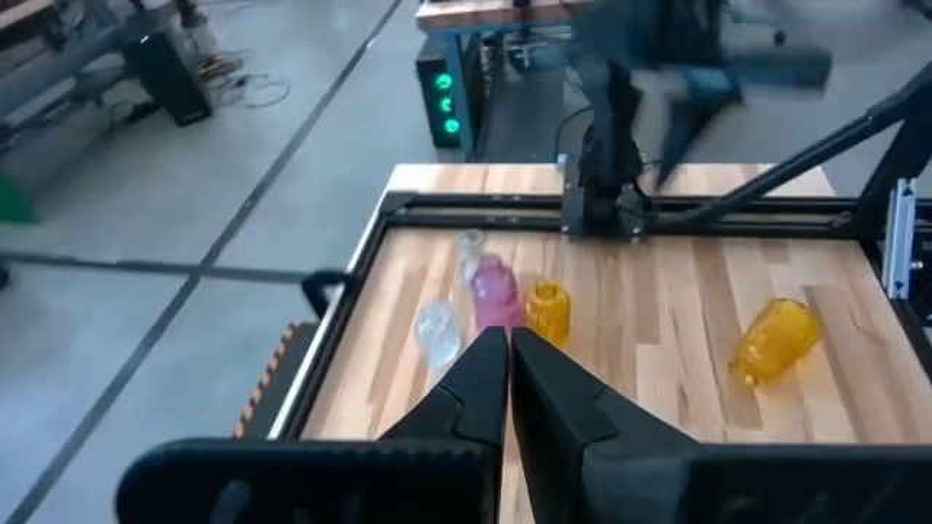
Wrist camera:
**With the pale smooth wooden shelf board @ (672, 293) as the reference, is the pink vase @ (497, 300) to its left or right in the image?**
left

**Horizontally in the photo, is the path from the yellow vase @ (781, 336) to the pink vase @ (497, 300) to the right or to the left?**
left

